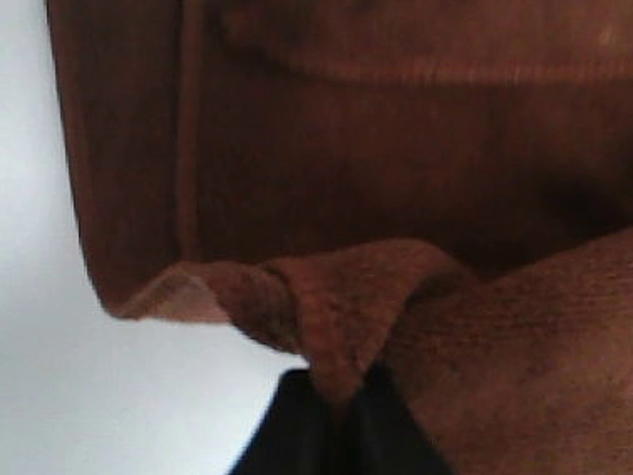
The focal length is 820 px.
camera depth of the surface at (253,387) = 19 centimeters
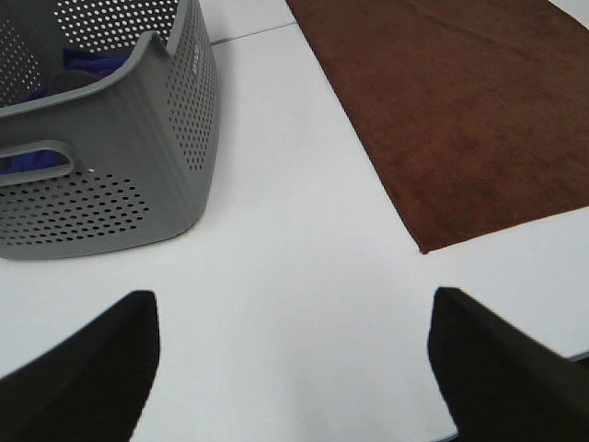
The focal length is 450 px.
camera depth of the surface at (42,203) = 39 centimeters
